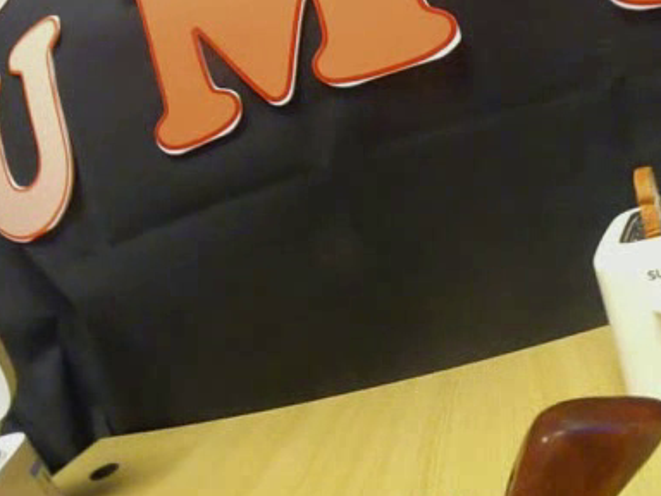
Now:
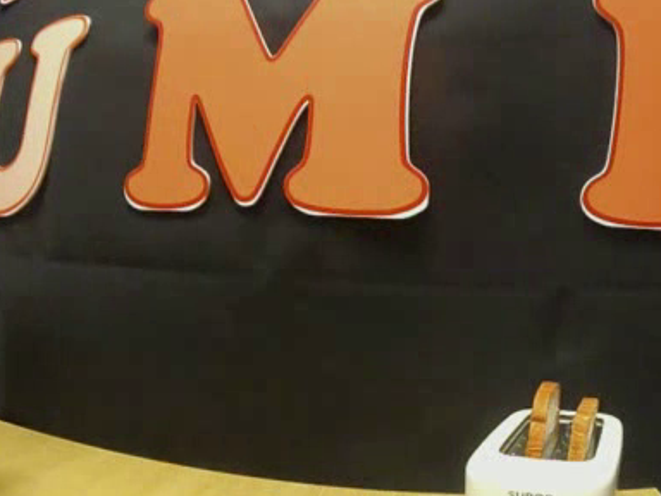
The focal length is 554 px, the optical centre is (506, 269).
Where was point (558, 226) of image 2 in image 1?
[593, 22]
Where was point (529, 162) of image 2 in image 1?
out of view
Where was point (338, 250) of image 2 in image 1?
[389, 111]
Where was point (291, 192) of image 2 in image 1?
[323, 72]
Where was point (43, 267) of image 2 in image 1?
[110, 255]
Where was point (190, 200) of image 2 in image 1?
[226, 122]
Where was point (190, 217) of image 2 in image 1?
[232, 139]
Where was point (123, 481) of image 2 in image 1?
[260, 428]
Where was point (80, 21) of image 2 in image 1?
[47, 23]
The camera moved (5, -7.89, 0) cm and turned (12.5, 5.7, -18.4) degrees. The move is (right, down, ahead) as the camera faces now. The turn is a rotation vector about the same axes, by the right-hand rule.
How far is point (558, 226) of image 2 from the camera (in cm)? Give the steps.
Same point in image 1: (593, 22)
Lens distortion: too large to triangulate
Depth ~ 58.6 cm
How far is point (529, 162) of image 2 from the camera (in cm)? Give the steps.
Same point in image 1: out of view, so can't triangulate
Depth ~ 57.3 cm
